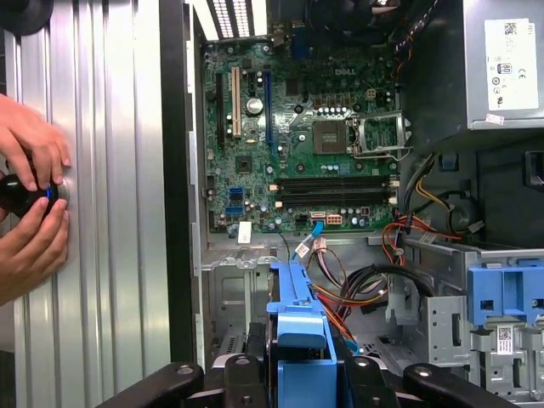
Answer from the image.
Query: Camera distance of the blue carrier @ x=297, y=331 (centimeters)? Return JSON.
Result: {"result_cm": 12.0}
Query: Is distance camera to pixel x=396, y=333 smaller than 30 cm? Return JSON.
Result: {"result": false}
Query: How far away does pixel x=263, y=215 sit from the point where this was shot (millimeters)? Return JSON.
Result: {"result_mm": 425}
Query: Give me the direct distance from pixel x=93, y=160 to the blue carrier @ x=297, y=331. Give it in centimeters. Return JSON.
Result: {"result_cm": 42.1}
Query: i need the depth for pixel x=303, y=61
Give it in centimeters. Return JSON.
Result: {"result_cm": 42.6}
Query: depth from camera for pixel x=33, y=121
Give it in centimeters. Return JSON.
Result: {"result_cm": 41.2}
